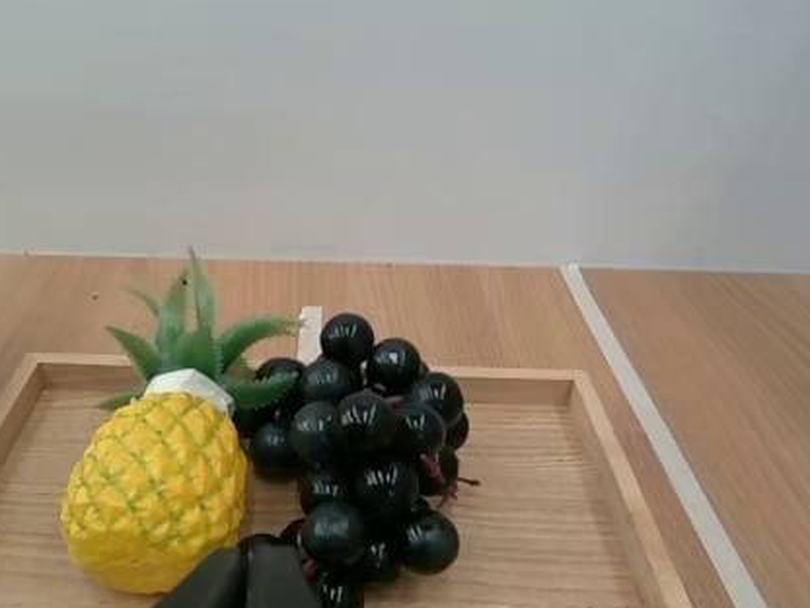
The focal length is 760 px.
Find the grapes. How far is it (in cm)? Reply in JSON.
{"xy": [365, 435], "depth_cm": 24.0}
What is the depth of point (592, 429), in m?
0.32
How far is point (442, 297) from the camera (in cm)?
45.3
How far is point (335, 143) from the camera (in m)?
0.45
